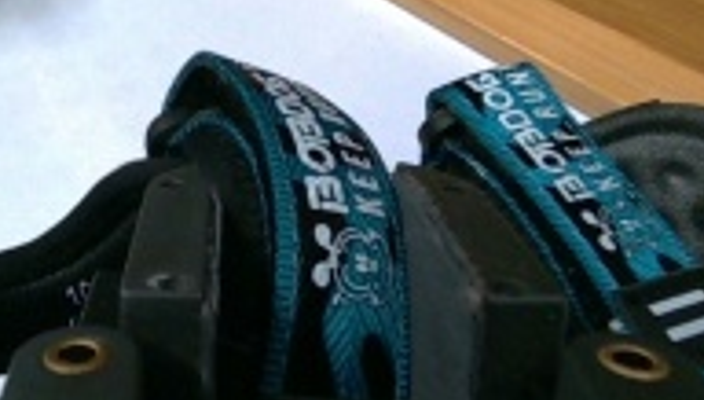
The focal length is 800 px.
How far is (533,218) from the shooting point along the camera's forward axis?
112 millimetres

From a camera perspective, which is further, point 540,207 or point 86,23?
point 86,23

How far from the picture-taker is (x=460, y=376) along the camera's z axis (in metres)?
0.076

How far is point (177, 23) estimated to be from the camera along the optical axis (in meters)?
0.255

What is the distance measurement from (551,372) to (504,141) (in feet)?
0.185

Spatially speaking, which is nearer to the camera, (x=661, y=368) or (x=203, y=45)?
(x=661, y=368)

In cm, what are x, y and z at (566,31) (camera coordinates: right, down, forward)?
(5.5, -4.5, 22.0)

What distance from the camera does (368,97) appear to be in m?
0.224

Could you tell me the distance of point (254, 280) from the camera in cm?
8.9

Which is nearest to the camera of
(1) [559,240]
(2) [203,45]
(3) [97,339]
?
(3) [97,339]

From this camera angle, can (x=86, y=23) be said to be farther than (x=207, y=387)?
Yes

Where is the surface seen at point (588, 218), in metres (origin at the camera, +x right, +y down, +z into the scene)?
(0.030, 0.002, 0.111)

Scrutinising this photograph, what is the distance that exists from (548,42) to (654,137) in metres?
0.076

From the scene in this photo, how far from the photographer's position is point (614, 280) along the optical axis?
0.101 metres

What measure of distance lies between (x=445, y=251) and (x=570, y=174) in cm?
4.5

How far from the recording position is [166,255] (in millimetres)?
77

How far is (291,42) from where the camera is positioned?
24.2 centimetres

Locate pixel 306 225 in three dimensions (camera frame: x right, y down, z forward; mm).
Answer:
(-5, 3, 90)

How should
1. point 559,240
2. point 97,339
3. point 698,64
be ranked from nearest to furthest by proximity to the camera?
point 97,339 < point 559,240 < point 698,64

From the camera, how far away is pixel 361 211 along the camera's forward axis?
0.309 feet

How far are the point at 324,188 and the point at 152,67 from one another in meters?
0.167

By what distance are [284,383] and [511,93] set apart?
7.4 cm
